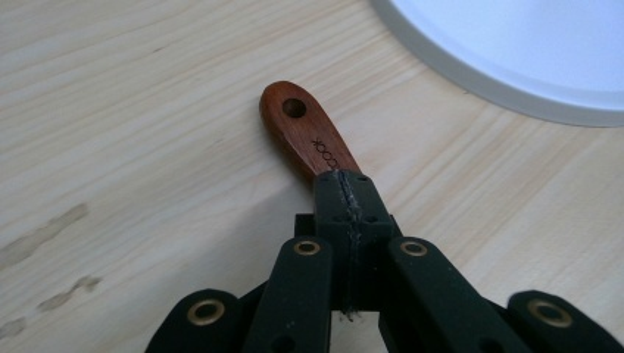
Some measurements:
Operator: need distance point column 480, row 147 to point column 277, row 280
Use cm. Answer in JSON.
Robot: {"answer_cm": 11.8}
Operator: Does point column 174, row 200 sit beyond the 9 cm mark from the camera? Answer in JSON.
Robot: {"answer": true}
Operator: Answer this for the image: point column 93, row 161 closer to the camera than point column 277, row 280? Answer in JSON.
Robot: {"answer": false}
